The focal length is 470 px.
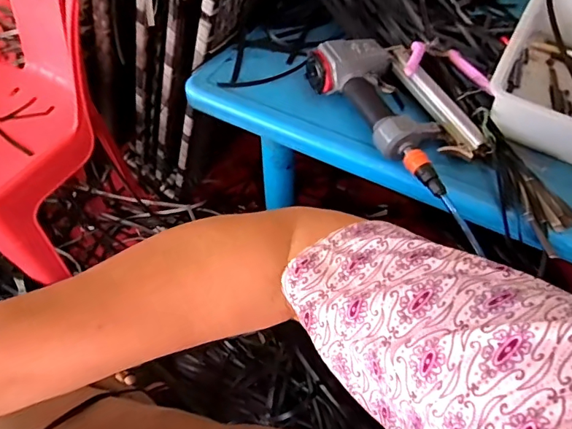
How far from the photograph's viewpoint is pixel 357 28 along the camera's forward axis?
2.343 feet

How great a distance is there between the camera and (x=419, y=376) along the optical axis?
20.6 centimetres

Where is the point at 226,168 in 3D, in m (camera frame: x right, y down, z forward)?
(-0.162, -0.124, 1.273)

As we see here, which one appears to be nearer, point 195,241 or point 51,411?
point 195,241

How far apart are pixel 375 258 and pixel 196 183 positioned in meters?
0.95

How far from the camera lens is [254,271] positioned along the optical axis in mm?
292

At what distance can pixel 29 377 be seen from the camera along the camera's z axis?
0.25m

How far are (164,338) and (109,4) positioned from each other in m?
0.74

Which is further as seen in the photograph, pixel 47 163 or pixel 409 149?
pixel 47 163

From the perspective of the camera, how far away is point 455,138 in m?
0.60

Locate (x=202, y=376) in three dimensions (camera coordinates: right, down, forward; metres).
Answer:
(-0.164, 0.318, 0.922)

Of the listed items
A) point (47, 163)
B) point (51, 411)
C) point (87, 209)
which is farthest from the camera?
point (87, 209)

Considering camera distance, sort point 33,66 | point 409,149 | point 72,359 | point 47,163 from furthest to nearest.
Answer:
point 33,66 → point 47,163 → point 409,149 → point 72,359

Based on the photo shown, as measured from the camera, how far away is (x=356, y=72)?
25.26 inches

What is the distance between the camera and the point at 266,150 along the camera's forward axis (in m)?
0.82

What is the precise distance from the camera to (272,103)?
0.68 m

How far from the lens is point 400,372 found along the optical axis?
21.3cm

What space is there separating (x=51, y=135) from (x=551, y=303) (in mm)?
897

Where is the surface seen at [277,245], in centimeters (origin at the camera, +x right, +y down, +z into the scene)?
(-0.5, 2.0, 29.7)

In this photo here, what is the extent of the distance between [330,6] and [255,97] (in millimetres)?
178

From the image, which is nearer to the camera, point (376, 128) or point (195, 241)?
point (195, 241)

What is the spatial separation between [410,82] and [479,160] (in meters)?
0.14

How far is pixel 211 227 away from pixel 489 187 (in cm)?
42.1
